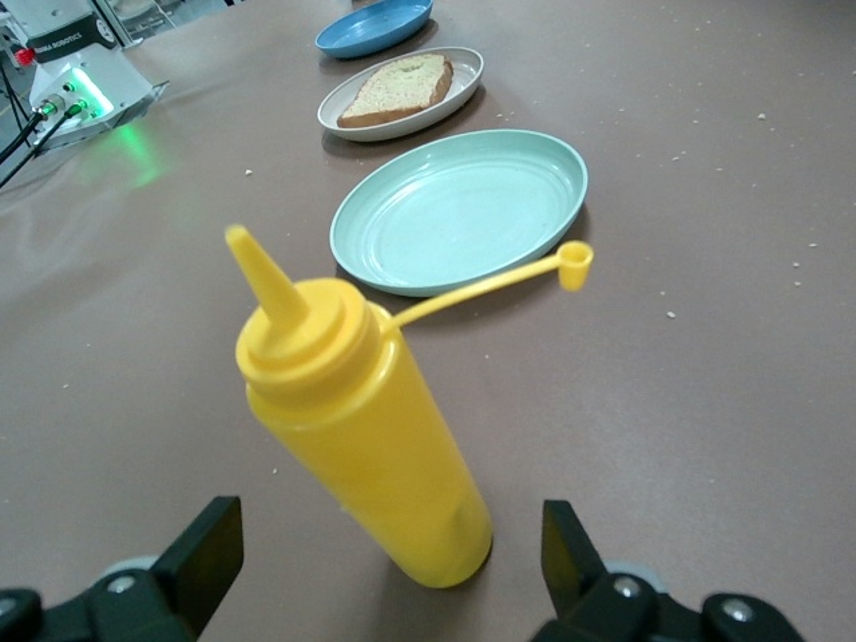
<question>Which way must the yellow squeeze bottle at (337, 388) move to reach the mint green plate at (468, 206), left or right?</question>
<answer>Right.</answer>
<question>Does moving the yellow squeeze bottle at (337, 388) to where the mint green plate at (468, 206) is mean moving it farther from the camera or closer to the camera?</question>
<answer>Farther.</answer>
<question>In the image, should the mint green plate at (468, 206) move up or down to reach the yellow squeeze bottle at (337, 388)?</question>
<answer>Down.</answer>
